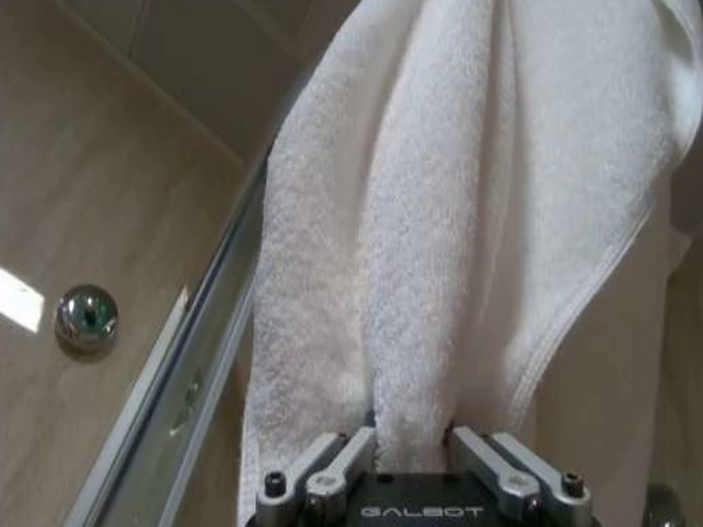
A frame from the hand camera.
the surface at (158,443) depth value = 36 centimetres.
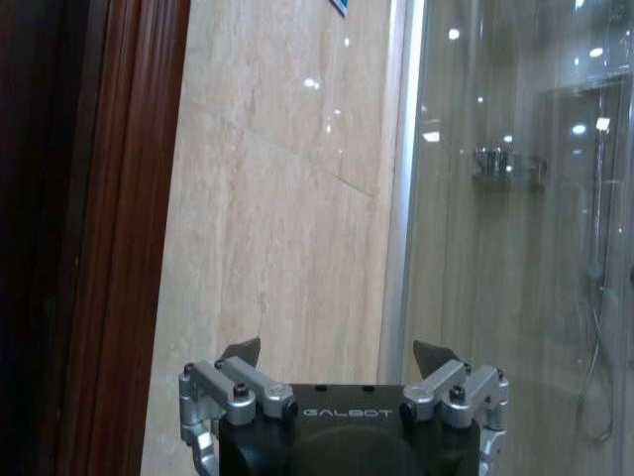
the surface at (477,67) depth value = 67 centimetres.
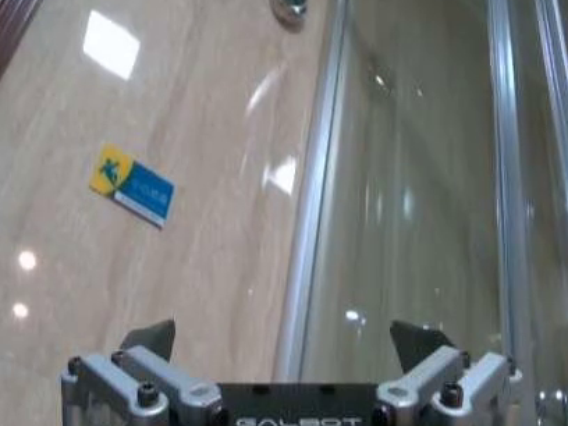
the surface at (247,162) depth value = 82 centimetres.
